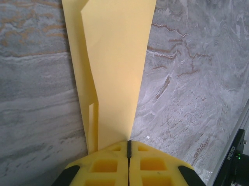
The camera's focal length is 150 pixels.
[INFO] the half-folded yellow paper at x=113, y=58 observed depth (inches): 3
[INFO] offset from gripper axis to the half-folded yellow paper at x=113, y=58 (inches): left by 0 and up by 2
